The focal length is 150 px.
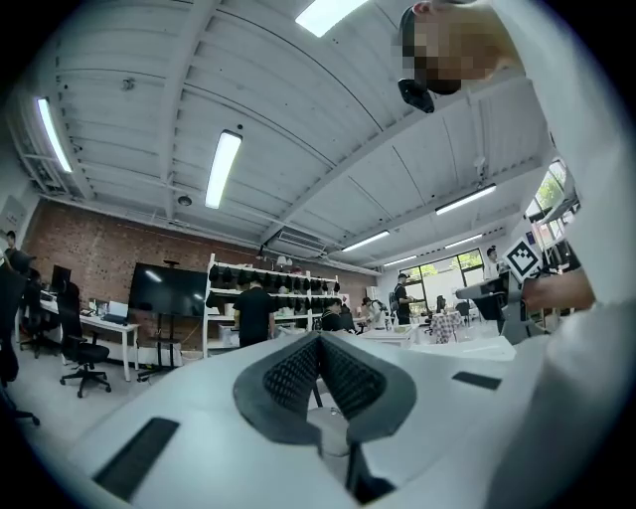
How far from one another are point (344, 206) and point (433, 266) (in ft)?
13.855

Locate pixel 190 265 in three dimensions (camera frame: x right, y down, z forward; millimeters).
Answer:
(-2381, 164, 2363)

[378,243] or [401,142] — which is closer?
[401,142]

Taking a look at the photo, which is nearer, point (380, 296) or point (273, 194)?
point (273, 194)

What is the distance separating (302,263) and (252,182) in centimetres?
261.7

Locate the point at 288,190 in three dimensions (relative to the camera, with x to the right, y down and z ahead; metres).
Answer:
(-0.433, -1.068, 2.256)

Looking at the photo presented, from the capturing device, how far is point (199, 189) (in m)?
1.974

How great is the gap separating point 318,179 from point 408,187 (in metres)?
1.542

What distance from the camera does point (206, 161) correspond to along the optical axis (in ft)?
5.051

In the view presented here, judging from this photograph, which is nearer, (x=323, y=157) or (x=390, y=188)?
(x=323, y=157)

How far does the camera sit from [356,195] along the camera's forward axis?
241.2 centimetres

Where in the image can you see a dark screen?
(164,288)

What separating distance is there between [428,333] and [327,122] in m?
6.207

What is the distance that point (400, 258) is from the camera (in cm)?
467.2

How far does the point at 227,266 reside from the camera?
226.4 cm

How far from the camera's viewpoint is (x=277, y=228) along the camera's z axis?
116.99 inches

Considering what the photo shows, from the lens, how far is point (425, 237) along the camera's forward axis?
3937 millimetres

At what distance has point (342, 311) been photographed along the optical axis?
12.302 feet
